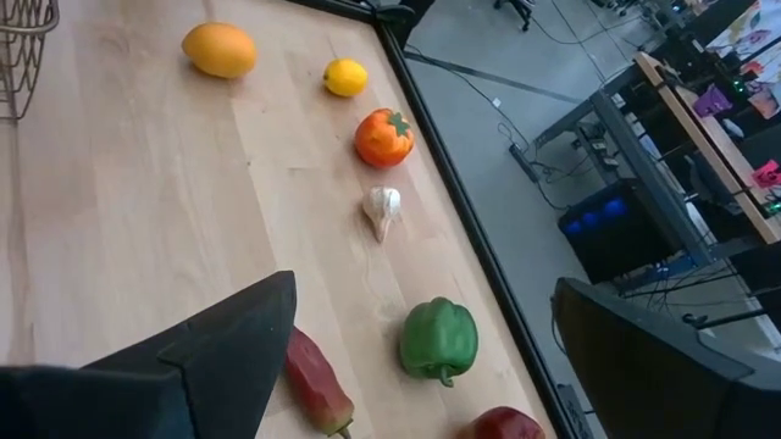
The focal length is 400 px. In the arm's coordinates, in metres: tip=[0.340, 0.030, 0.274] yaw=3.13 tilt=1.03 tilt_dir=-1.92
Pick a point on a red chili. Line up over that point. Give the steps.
Red chili: pixel (316, 381)
Where the gripper would land: (234, 415)
Gap right in the picture: about 0.057 m
Gap up in the picture: about 0.028 m
Picture right, in the arm's axes = (cos(yaw), sin(yaw)) = (cos(3.13), sin(3.13)) = (-1.000, 0.012)
Picture up, in the arm's axes = (-sin(yaw), cos(yaw)) = (-0.012, -1.000)
Move = gap right * picture right + gap up * picture up = 0.057 * (-1.000, 0.012) + 0.028 * (-0.012, -1.000) = (-0.057, -0.027) m
Goal = tip + move = (0.340, 0.030) + (-0.057, -0.027) = (0.283, 0.003) m
Length of the move = sqrt((-0.057)^2 + (-0.027)^2) = 0.063 m
Lined up already (within 0.02 m)? 0.063 >= 0.02, so no
